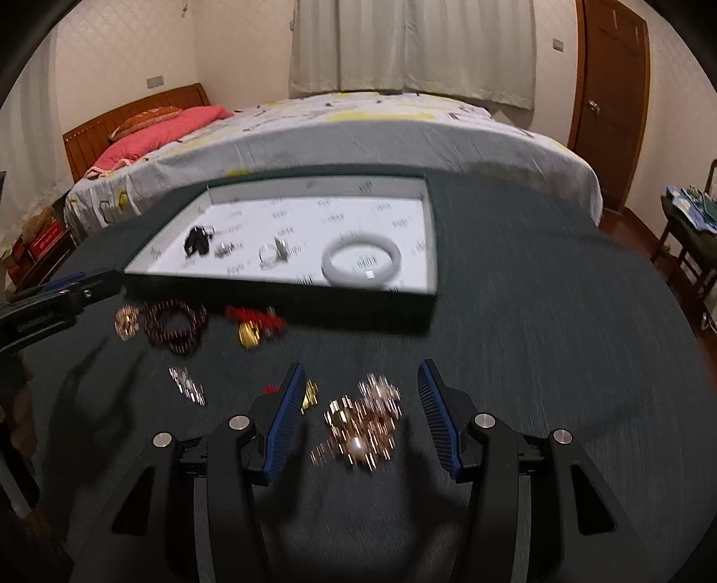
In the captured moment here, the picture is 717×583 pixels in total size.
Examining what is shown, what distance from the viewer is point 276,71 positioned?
140.4 centimetres

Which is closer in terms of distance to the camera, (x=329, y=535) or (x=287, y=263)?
(x=329, y=535)

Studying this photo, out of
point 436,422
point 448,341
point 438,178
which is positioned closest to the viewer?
point 436,422

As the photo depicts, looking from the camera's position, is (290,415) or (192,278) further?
(192,278)

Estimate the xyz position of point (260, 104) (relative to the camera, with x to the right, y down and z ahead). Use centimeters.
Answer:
(-78.5, -150.7, 161.1)

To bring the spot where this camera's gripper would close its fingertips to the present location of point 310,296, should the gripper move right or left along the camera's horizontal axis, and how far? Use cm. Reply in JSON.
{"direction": "left", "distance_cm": 3.5}

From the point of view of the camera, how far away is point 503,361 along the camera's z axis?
0.166 m

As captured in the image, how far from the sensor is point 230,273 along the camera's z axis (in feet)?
0.799

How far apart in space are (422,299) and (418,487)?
0.111 metres

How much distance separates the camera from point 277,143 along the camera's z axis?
0.512 m

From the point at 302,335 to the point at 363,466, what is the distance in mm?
99

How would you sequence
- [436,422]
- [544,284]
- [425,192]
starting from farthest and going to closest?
[425,192] > [544,284] > [436,422]

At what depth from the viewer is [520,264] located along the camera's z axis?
0.237m

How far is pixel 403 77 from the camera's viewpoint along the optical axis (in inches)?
51.75

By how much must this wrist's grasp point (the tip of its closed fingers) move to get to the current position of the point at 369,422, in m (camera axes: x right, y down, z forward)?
(0.003, 0.028, 0.007)

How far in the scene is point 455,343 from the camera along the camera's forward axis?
0.179 meters

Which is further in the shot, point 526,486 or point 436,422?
point 526,486

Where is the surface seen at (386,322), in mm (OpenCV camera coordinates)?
(17, 15, 191)

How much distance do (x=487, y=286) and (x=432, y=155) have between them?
1.212 ft

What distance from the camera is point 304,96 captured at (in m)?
1.505

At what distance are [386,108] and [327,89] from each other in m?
1.250

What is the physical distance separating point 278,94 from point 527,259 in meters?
2.124

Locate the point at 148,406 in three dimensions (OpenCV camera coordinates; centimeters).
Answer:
(-15.8, 7.8, 14.6)

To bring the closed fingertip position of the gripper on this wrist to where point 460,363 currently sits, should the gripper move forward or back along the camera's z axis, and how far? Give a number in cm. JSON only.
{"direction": "forward", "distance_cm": 3.9}

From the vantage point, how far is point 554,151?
0.402 metres

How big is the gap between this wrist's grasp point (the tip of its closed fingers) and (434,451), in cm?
5.9

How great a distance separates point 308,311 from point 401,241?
0.124 meters
